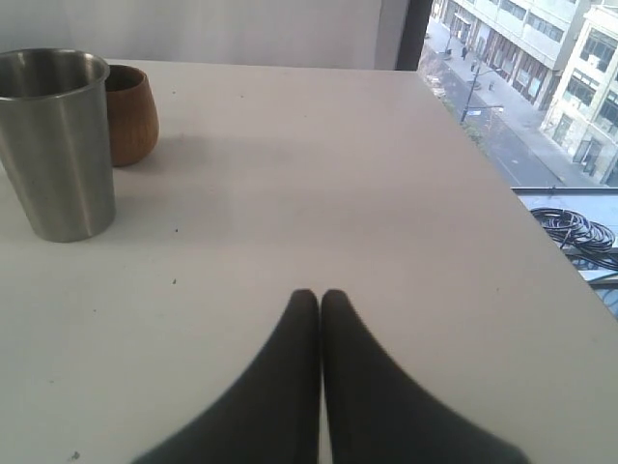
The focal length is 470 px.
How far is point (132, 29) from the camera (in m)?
0.764
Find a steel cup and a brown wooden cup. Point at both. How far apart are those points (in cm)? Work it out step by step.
Steel cup: pixel (57, 144), depth: about 33.2 cm
Brown wooden cup: pixel (130, 113), depth: about 45.1 cm
Difference across the image: about 4.6 cm
Depth difference = 45.1 - 33.2 = 11.9 cm
Total distance = sqrt(difference across the image^2 + depth difference^2) = sqrt(4.6^2 + 11.9^2) = 12.8 cm
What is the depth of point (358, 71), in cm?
82.1
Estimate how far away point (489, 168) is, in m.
0.574
